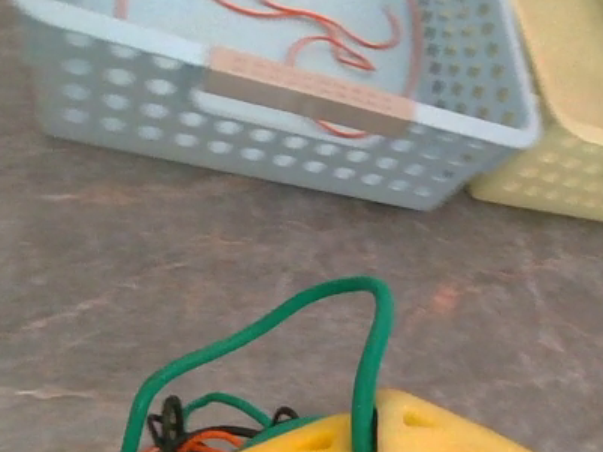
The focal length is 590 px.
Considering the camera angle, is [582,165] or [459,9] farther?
[459,9]

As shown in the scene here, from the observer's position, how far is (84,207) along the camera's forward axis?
25.3cm

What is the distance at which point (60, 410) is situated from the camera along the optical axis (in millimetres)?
215

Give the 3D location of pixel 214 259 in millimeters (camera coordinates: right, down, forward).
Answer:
(-37, 14, 261)

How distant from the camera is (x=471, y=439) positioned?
0.232ft

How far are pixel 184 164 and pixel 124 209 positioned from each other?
36 mm

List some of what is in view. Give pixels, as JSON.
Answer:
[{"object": "thin dark-green wire", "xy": [372, 373]}]

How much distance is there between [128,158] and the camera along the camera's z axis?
0.27 m

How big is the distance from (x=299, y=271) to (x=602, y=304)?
0.606 feet

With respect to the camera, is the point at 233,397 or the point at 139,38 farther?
the point at 233,397

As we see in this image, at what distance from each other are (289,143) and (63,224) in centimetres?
9.7

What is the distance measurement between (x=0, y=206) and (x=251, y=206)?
102mm

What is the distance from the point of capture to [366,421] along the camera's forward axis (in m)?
0.08

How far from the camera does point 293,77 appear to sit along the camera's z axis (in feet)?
0.69

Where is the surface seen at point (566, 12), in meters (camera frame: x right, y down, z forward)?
(0.221, -0.178, 0.469)

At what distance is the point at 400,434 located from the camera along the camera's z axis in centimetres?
7.2

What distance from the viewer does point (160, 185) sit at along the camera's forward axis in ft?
0.88

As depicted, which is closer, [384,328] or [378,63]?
[384,328]
